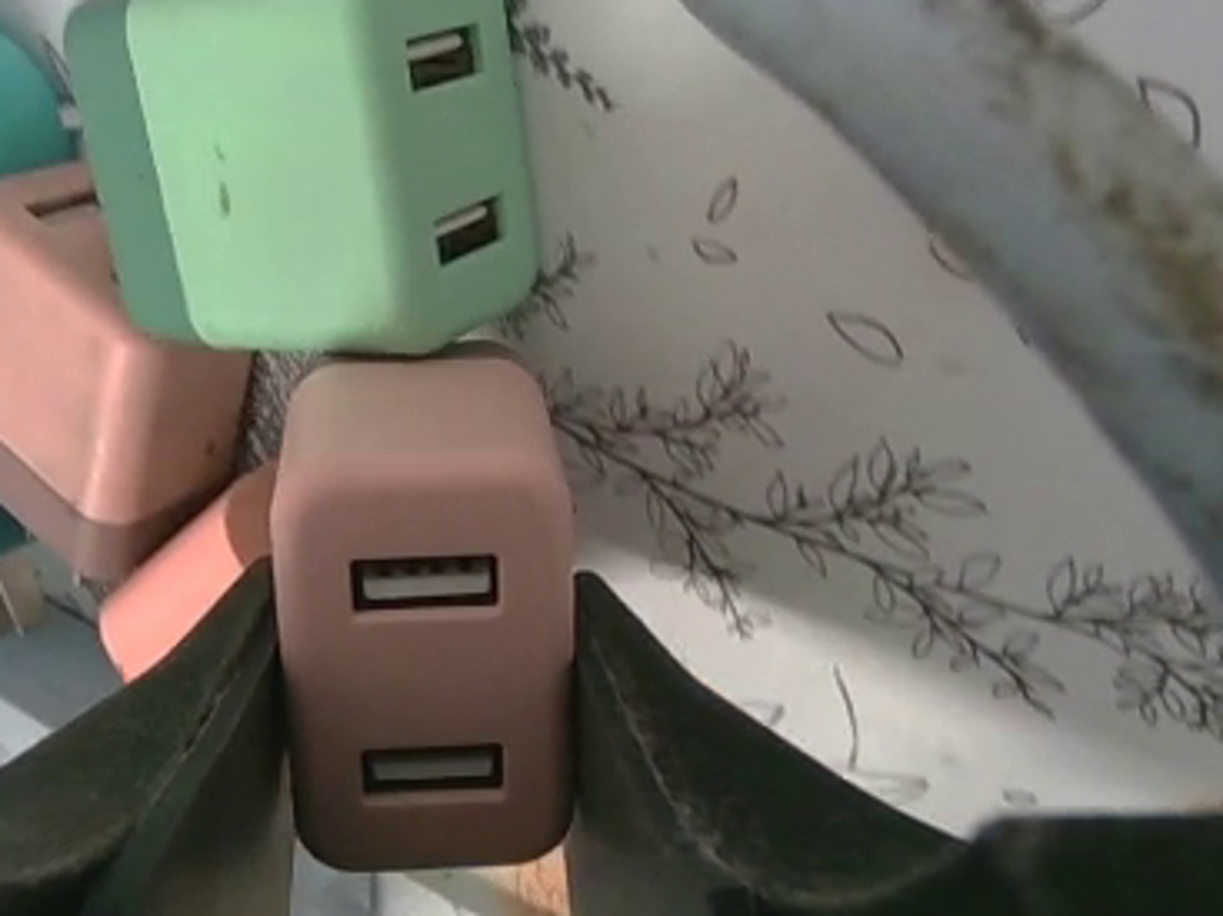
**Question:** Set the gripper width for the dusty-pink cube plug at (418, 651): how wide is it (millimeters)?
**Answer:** 26 mm.

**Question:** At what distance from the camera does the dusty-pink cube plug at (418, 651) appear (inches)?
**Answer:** 4.5 in.

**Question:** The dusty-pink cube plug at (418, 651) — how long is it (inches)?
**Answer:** 1.9 in.

